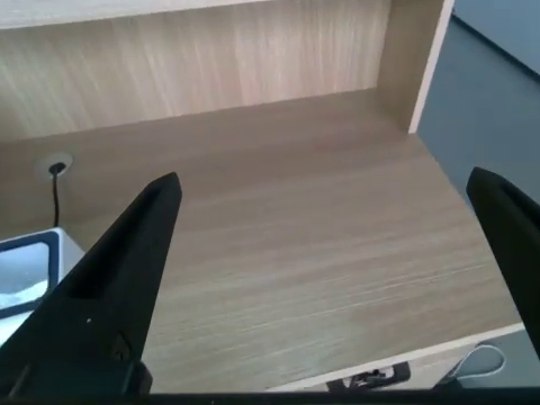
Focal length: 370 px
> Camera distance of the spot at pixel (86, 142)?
About 24.0 inches
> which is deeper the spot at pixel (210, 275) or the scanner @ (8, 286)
The spot at pixel (210, 275)
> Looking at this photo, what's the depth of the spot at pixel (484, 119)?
About 68.2 inches
